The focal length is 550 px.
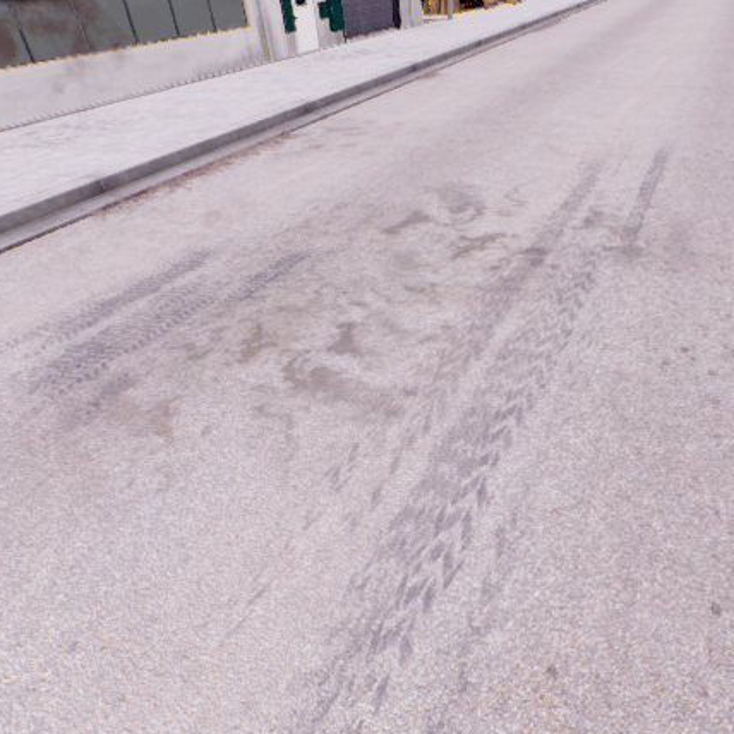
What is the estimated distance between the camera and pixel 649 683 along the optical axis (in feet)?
6.33

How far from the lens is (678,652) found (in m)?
2.00

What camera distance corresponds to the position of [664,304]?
4.06m

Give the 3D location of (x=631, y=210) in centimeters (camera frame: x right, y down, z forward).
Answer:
(281, -165, 564)

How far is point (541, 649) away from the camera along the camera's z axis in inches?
82.3

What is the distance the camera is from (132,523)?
2.92 m

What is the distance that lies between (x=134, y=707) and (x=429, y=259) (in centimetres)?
410

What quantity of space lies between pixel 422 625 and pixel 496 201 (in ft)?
17.0

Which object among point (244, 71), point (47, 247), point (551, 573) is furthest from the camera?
point (244, 71)

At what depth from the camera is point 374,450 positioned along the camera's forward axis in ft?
10.3

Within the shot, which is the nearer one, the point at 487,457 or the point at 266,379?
the point at 487,457

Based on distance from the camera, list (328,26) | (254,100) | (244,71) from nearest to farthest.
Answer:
(254,100) < (244,71) < (328,26)

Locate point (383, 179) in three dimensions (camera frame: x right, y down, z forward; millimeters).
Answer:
(248, -2500, 7423)

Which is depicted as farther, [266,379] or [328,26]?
[328,26]

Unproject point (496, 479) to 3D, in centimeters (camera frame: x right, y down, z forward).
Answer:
(69, 60, 284)

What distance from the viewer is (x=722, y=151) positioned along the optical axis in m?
6.92

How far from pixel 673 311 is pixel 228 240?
4452mm

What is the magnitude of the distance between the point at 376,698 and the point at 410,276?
3564mm

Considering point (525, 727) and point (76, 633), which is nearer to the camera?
point (525, 727)

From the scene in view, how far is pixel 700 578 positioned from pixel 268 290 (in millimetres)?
3940

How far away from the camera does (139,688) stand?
2197 mm

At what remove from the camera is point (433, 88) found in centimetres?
1287

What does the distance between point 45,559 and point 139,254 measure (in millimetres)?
4000
